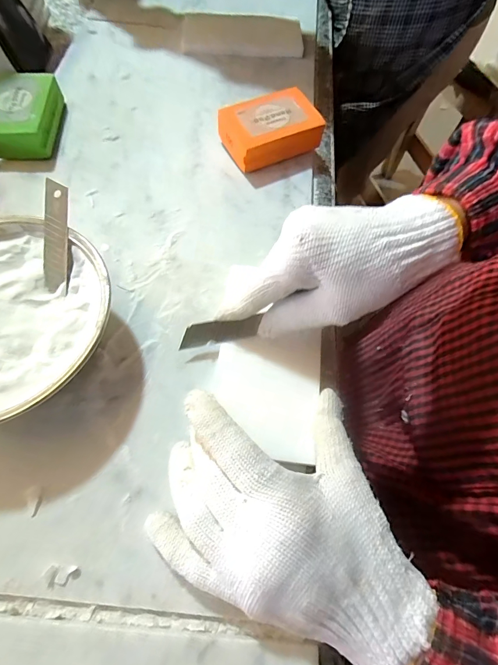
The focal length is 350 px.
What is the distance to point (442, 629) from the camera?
0.167m

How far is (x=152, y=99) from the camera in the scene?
1.329 feet

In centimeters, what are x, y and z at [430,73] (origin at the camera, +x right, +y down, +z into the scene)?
(26.7, -38.0, 51.9)

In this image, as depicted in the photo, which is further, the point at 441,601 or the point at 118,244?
the point at 118,244

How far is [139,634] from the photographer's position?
0.640ft

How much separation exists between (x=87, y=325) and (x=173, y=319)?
0.217 ft

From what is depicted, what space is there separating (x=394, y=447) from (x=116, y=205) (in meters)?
0.417

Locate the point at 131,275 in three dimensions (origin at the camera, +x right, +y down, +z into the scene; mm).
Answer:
(-100, -48, 297)

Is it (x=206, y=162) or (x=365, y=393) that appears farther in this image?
(x=365, y=393)

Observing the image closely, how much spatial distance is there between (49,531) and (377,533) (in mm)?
193

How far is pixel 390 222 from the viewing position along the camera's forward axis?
0.697 ft

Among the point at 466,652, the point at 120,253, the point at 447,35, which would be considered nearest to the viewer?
the point at 466,652

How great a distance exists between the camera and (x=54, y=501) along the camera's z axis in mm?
222

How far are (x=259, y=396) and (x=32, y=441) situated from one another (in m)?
0.158

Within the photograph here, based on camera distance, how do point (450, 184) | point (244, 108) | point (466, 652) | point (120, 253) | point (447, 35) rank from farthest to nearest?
point (447, 35) > point (244, 108) > point (120, 253) > point (450, 184) > point (466, 652)

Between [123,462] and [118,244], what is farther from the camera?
[118,244]

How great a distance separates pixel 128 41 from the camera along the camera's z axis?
17.82 inches

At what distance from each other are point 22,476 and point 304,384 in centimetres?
19.7

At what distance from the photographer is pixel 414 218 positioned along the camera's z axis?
0.211 m

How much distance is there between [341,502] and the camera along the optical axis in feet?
0.626

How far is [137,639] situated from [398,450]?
0.342 m

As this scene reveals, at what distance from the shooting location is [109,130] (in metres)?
0.377

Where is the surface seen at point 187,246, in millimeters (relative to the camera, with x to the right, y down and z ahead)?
(-55, -77, 312)
